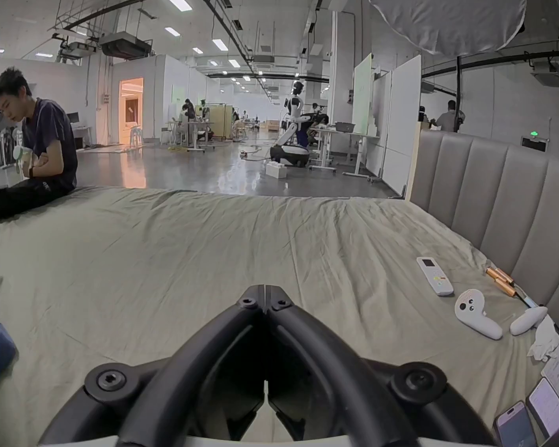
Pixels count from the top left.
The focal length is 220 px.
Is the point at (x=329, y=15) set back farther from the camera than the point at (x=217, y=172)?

Yes

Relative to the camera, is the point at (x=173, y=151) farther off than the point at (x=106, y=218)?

Yes

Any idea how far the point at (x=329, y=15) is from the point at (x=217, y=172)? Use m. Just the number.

5.68

